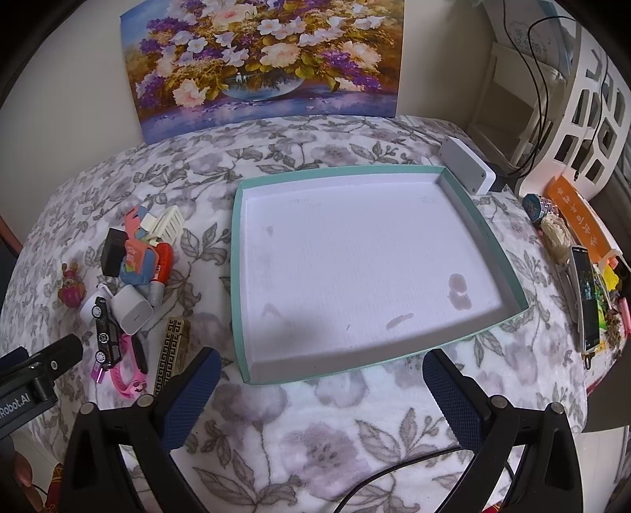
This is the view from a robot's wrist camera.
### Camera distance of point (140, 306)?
19.9 cm

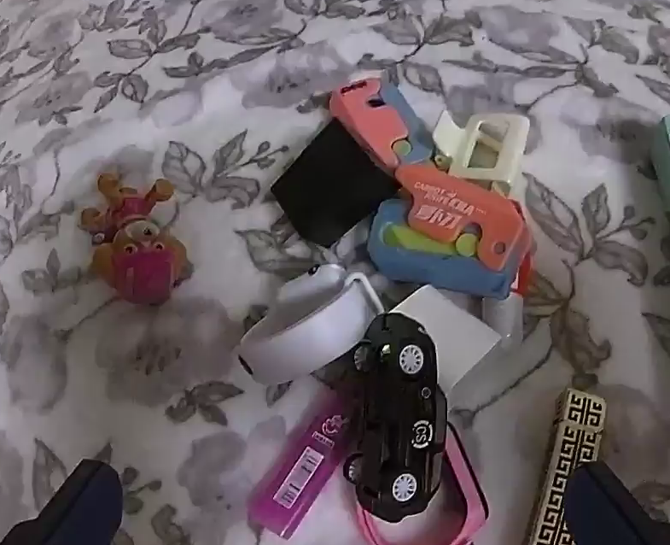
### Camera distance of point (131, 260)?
23.5 cm

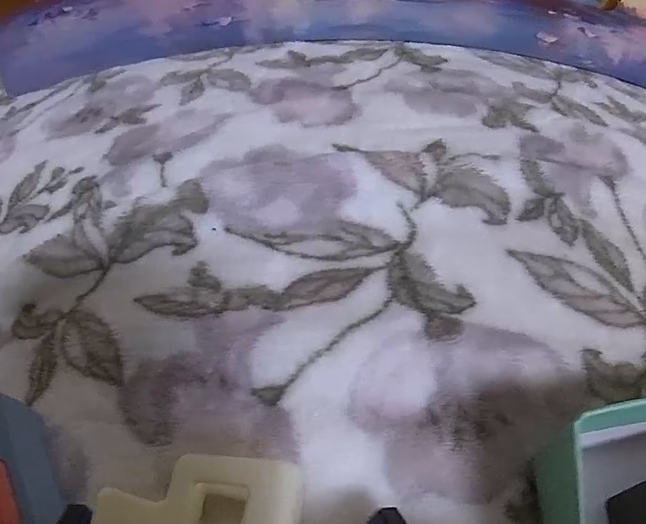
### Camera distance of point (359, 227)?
18.1 cm

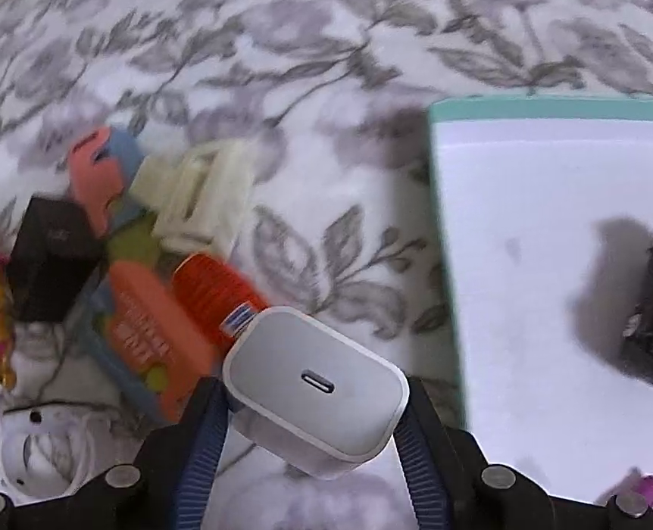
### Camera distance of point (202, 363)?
16.8 cm

